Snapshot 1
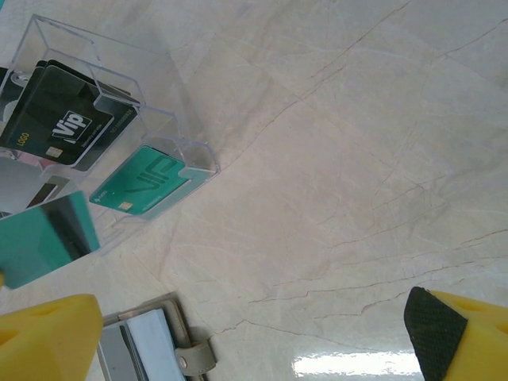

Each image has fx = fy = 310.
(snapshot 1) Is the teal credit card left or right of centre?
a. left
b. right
a
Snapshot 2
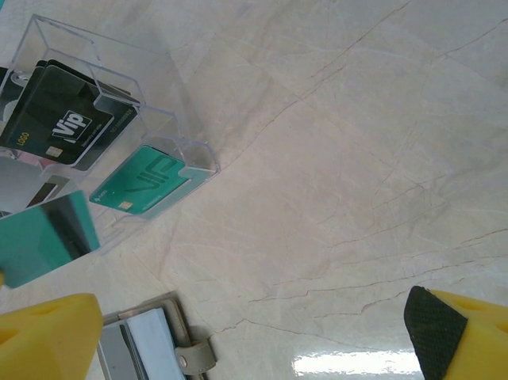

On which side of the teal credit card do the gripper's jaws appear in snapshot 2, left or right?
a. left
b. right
b
